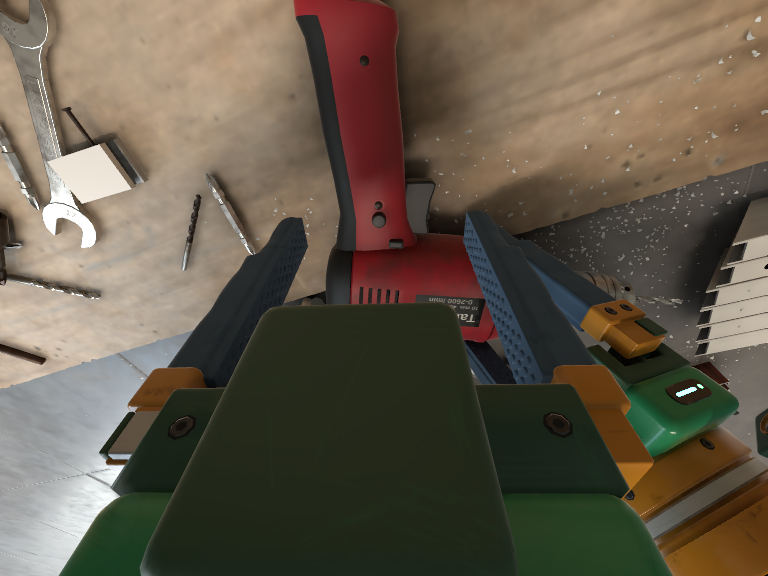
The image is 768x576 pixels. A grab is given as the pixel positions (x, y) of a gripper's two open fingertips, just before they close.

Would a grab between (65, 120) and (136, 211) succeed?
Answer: Yes

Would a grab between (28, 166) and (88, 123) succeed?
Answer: No

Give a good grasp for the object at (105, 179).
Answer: [[75, 129], [132, 204]]

